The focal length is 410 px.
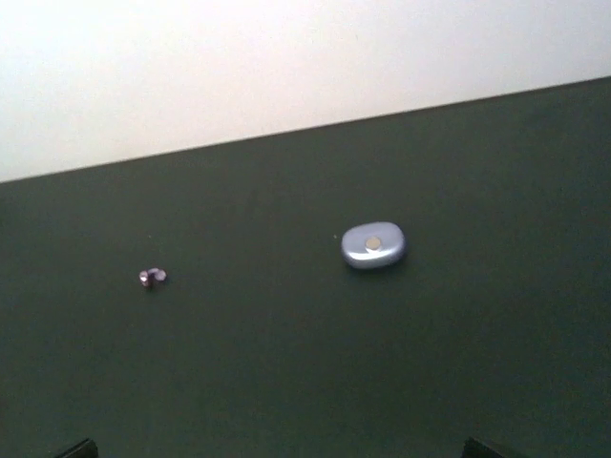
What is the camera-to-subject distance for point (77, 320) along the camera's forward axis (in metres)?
0.457

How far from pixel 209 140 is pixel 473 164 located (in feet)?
1.315

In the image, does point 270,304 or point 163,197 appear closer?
point 270,304

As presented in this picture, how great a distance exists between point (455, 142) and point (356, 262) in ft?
0.765

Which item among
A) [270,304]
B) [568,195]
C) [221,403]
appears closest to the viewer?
[221,403]

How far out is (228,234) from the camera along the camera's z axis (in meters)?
0.505

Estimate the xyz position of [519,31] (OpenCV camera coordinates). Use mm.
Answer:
(266, -247, 538)

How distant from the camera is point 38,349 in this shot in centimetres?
43.9

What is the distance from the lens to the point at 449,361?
34.6 centimetres

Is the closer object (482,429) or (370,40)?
(482,429)

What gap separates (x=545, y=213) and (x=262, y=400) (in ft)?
1.090

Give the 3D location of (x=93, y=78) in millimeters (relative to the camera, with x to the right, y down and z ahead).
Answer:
(-323, -229, 601)

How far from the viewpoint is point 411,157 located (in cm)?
53.4

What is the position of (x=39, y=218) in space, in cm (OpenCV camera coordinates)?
(-42.8, -1.8, 62.8)

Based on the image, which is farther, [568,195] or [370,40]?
[370,40]

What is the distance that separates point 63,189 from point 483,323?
664mm

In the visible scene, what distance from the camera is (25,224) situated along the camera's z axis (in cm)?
62.3

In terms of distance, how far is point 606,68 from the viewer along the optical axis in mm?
570

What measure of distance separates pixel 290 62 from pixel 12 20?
0.393 metres

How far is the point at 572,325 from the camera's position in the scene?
350 millimetres

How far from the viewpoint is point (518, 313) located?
365 millimetres

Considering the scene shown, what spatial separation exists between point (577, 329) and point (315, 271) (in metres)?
0.228

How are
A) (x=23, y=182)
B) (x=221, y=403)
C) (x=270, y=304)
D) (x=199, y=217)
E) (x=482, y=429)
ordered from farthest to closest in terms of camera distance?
1. (x=23, y=182)
2. (x=199, y=217)
3. (x=270, y=304)
4. (x=221, y=403)
5. (x=482, y=429)
